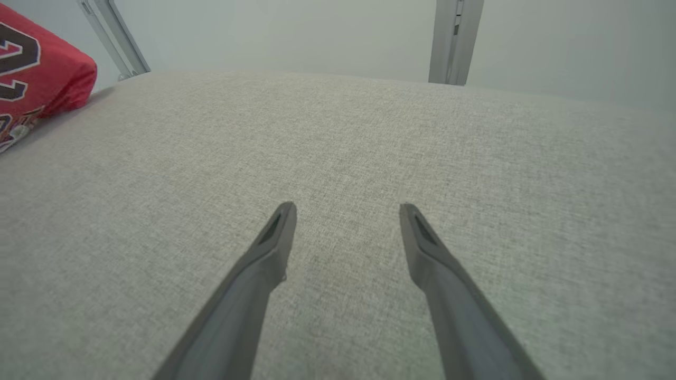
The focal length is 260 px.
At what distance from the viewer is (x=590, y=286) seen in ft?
0.325

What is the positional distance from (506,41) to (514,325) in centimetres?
51.4

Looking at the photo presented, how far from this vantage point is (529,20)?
1.331 ft

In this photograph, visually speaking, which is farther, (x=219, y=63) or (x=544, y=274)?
(x=219, y=63)

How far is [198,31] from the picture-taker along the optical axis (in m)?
0.710

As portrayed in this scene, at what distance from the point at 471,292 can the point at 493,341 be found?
0.041 ft

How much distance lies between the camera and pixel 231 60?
2.391 feet

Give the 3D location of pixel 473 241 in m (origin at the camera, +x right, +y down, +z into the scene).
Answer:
(0.062, 0.024, 0.118)

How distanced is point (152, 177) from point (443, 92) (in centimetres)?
25.1

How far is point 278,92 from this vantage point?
273 millimetres

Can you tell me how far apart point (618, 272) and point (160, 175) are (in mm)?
263

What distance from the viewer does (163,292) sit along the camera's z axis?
0.121 metres

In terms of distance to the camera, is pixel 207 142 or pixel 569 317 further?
pixel 207 142

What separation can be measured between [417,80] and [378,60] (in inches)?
3.71

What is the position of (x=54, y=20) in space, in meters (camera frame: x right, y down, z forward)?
(-0.800, -0.476, 0.673)

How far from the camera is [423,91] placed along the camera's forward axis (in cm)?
24.2

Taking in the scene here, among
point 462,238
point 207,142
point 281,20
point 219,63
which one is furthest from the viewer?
point 219,63

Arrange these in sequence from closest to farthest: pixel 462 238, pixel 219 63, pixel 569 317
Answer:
1. pixel 569 317
2. pixel 462 238
3. pixel 219 63

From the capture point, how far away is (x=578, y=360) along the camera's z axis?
0.273 feet

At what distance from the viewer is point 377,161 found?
0.167 m

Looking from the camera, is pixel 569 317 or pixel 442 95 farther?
pixel 442 95

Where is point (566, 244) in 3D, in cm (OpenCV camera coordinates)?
(10.2, 2.5, 11.2)

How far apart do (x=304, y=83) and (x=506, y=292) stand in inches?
10.52
